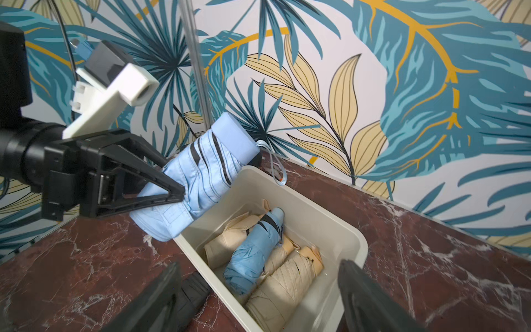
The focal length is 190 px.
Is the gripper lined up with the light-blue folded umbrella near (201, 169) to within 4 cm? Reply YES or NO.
NO
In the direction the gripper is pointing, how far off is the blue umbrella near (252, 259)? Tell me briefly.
16.8 cm along the approach axis.
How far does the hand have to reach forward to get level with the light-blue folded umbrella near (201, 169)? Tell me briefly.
About 11.3 cm.
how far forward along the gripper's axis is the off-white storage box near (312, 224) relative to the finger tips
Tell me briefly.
Roughly 22.5 cm ahead of the tips.
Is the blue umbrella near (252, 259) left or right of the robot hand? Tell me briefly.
That's left.
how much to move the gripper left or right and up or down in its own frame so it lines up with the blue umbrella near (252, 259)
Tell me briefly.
Go 1.7 cm left and 20.9 cm down.
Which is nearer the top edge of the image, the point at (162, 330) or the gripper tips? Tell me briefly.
The gripper tips are closer to the top edge than the point at (162, 330).
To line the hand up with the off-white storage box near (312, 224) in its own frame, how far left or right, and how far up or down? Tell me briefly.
It's 10.3 cm right and 18.4 cm down.
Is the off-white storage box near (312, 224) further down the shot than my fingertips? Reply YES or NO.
NO.
